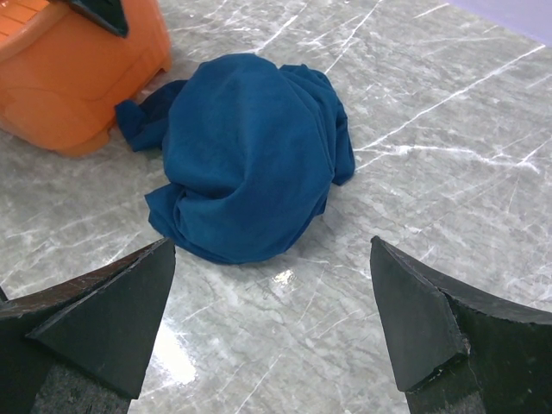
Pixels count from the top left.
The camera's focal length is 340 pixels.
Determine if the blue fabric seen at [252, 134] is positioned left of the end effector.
yes
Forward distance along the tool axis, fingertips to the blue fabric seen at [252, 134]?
144 mm
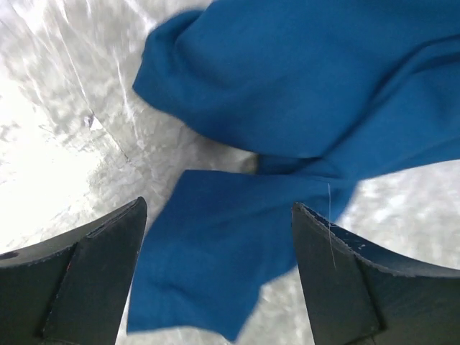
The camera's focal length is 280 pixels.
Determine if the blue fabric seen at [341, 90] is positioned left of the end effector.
no
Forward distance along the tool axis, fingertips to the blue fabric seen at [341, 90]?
129 mm
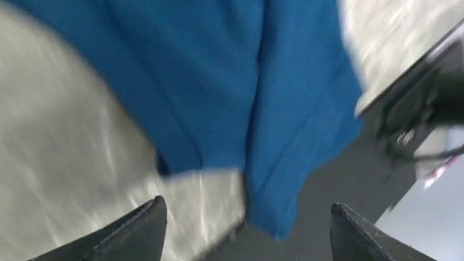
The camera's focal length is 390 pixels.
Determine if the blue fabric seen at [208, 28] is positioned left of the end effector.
yes
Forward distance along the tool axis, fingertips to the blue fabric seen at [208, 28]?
111 mm
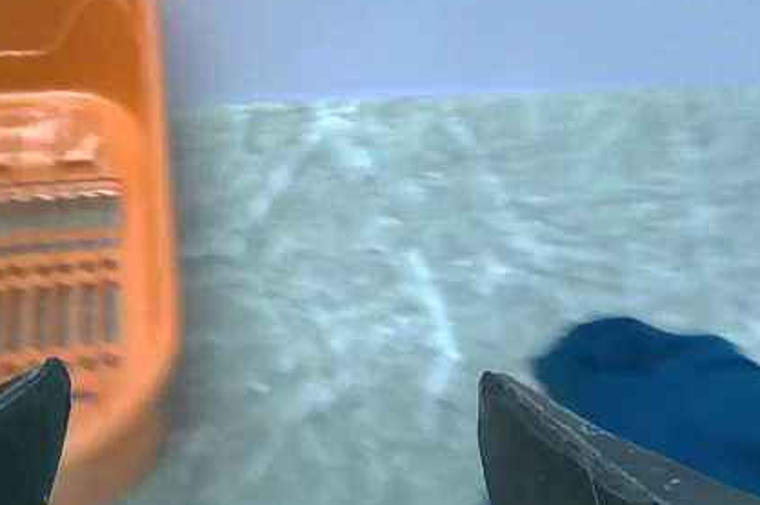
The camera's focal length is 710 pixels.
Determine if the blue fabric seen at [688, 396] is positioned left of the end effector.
no
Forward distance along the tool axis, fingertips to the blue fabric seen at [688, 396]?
150 mm
